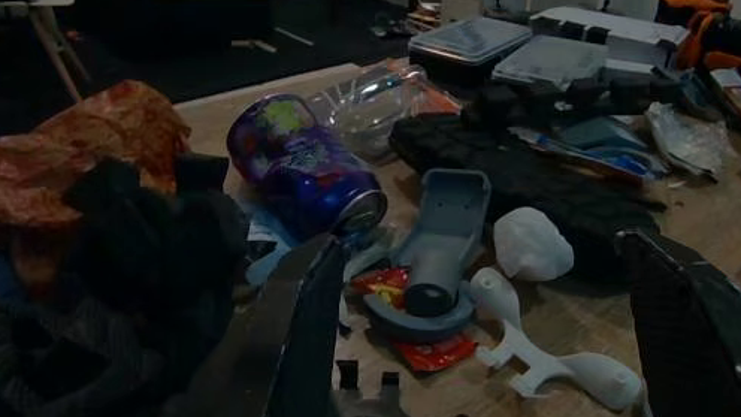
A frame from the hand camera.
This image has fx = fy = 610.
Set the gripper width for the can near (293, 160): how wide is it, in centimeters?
My estimate is 6.7 centimeters.
